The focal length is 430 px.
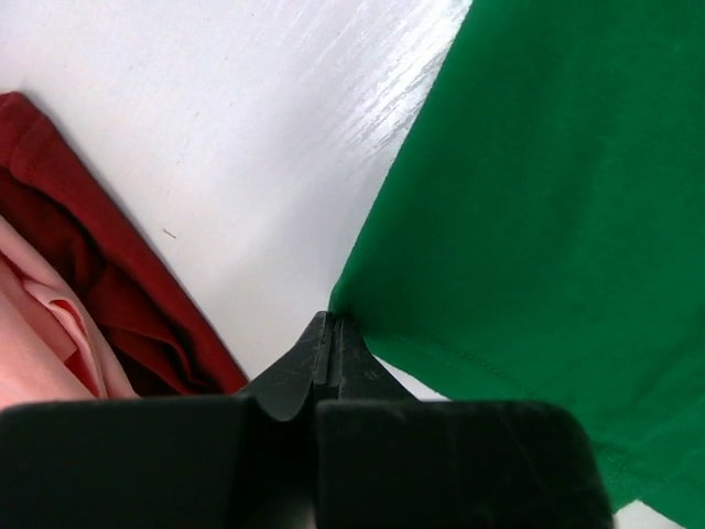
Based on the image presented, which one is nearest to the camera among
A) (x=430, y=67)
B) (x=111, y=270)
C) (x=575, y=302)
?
(x=430, y=67)

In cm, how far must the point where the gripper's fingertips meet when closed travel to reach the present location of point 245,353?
6.8

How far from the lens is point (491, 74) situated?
10.3 centimetres

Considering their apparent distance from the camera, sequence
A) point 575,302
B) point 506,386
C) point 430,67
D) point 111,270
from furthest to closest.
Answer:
point 111,270, point 506,386, point 575,302, point 430,67

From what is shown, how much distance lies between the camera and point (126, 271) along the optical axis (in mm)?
181

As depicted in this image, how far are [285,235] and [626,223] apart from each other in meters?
0.103

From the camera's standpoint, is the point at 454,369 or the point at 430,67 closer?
the point at 430,67

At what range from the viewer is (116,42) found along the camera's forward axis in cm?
13.3

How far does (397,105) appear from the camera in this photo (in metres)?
0.113

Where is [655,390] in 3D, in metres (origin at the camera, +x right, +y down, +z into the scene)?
(0.094, 0.038, 0.134)

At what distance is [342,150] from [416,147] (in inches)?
0.87

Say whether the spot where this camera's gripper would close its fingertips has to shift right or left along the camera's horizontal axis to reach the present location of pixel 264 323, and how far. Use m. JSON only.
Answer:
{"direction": "left", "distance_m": 0.032}

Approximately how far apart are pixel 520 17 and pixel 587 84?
0.073ft

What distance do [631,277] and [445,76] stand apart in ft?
0.244

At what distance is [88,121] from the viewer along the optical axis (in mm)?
155

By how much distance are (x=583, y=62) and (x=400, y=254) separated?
0.229ft

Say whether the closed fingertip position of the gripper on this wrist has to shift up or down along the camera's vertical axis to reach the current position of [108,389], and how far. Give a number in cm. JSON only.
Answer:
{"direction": "down", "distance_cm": 3.2}

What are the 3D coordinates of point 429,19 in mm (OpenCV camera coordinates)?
(17, -59, 100)

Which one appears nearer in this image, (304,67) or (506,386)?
(304,67)

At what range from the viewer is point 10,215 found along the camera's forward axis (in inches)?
6.42

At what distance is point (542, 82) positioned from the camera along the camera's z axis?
0.102 meters

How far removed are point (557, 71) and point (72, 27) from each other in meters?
0.146

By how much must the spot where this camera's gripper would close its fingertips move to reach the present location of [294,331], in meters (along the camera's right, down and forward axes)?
(-0.019, 0.008, 0.027)

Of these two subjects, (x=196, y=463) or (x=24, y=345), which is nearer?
(x=196, y=463)

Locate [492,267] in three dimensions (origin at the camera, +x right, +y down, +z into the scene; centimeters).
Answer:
(4.2, -0.1, 13.1)

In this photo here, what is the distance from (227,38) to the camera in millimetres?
120

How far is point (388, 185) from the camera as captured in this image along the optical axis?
12.6 centimetres
